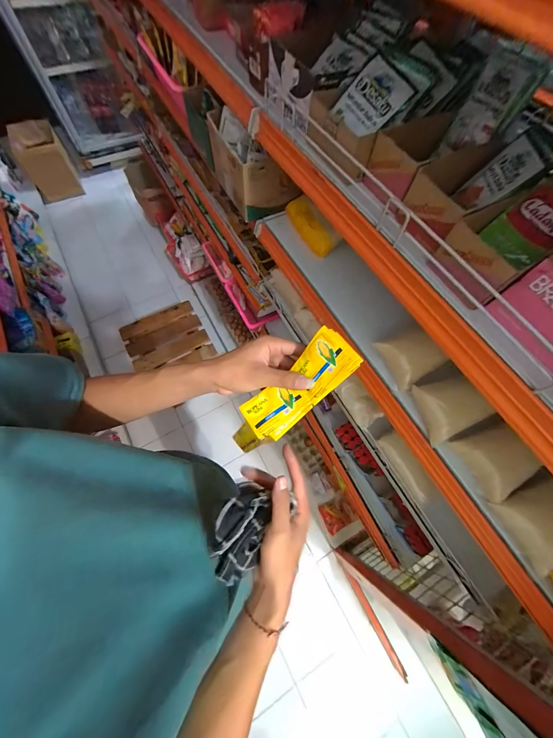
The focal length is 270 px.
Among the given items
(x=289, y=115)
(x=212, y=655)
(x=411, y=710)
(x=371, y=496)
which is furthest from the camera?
(x=411, y=710)

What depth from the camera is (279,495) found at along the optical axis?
317 mm

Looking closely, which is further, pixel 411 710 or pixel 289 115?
pixel 411 710

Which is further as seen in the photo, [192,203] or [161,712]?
[192,203]

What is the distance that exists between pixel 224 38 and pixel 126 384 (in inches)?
27.46

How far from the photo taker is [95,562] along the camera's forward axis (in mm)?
219

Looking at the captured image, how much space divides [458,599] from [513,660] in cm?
17.0

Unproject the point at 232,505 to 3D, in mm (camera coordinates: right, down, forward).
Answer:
(-53, 162, 317)

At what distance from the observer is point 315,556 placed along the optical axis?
1.247m

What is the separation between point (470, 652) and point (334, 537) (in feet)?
2.640

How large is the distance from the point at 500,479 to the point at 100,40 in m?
2.633

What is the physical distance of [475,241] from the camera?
0.250 meters

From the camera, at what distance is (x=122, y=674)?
0.191m

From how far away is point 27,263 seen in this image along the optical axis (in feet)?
5.207

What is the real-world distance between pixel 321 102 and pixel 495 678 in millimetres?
829

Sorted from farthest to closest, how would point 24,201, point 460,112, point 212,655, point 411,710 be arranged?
1. point 24,201
2. point 411,710
3. point 460,112
4. point 212,655

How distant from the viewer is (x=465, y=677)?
0.416 meters

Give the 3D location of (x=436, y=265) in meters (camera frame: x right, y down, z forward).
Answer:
(0.177, -0.115, 0.295)

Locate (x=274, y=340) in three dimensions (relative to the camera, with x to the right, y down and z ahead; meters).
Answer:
(-0.002, -0.036, 0.337)

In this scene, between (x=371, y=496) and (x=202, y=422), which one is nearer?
(x=371, y=496)

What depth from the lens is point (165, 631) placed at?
23.4cm

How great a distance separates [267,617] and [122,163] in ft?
9.223

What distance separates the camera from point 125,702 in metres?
0.184
